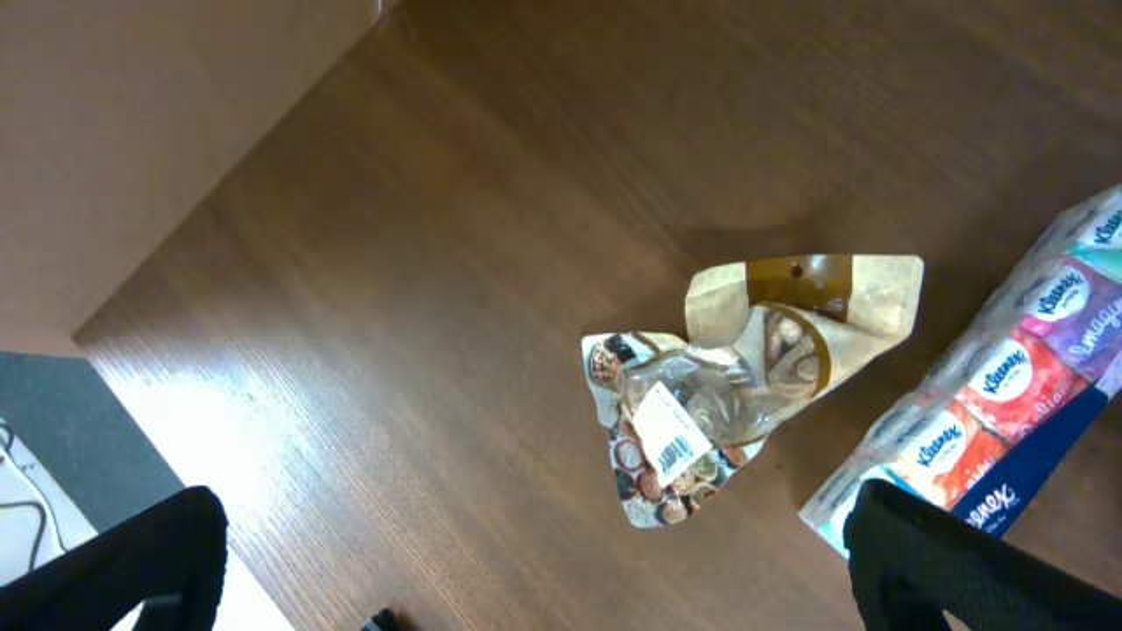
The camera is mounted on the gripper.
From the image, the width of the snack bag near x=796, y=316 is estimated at 0.105 m.
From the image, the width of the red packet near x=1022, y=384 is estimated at 0.054 m.
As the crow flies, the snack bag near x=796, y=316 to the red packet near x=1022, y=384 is 0.123 m.
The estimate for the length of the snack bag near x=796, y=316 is 0.205 m.
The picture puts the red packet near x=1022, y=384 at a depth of 0.312 m.
